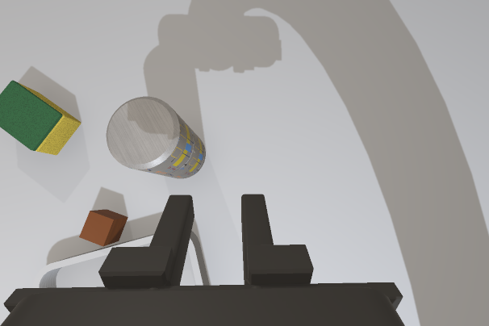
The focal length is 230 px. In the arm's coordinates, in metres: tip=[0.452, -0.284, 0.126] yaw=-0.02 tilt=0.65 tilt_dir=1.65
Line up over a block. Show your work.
Block: at (103, 227)
Spot straight below the gripper: (236, 199)
Offset right in the image ≈ -0.158 m
Offset up in the image ≈ -0.030 m
Image right, in the arm's axes = (cos(yaw), sin(yaw)) = (cos(-0.02), sin(-0.02)) = (1.000, -0.020)
Image up, in the arm's axes = (-sin(yaw), cos(yaw)) = (0.020, 1.000)
Move = offset right * image right + offset up * image up = -0.158 * (1.000, -0.020) + (-0.030) * (0.020, 1.000) = (-0.159, -0.027) m
Goal = tip + move = (0.452, -0.284) + (-0.159, -0.027) = (0.293, -0.311) m
Distance to move = sqrt((-0.159)^2 + (-0.027)^2) = 0.161 m
Lined up before the move (within 0.02 m)? 0.161 >= 0.02, so no
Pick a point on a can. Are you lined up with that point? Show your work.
Can: at (154, 139)
Spot straight below the gripper: (236, 199)
Offset right in the image ≈ -0.062 m
Offset up in the image ≈ 0.054 m
Image right, in the arm's axes = (cos(yaw), sin(yaw)) = (cos(-0.02), sin(-0.02)) = (1.000, -0.020)
Image up, in the arm's axes = (-sin(yaw), cos(yaw)) = (0.020, 1.000)
Move = offset right * image right + offset up * image up = -0.062 * (1.000, -0.020) + 0.054 * (0.020, 1.000) = (-0.061, 0.055) m
Goal = tip + move = (0.452, -0.284) + (-0.061, 0.055) = (0.391, -0.229) m
Distance to move = sqrt((-0.061)^2 + 0.055^2) = 0.082 m
Lined up (within 0.02 m)? 0.082 >= 0.02, so no
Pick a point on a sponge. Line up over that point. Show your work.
Sponge: at (32, 119)
Spot straight below the gripper: (236, 199)
Offset right in the image ≈ -0.260 m
Offset up in the image ≈ 0.106 m
Image right, in the arm's axes = (cos(yaw), sin(yaw)) = (cos(-0.02), sin(-0.02)) = (1.000, -0.020)
Image up, in the arm's axes = (-sin(yaw), cos(yaw)) = (0.020, 1.000)
Move = offset right * image right + offset up * image up = -0.260 * (1.000, -0.020) + 0.106 * (0.020, 1.000) = (-0.258, 0.111) m
Goal = tip + move = (0.452, -0.284) + (-0.258, 0.111) = (0.194, -0.173) m
Distance to move = sqrt((-0.258)^2 + 0.111^2) = 0.281 m
Lined up before the move (within 0.02 m)? 0.281 >= 0.02, so no
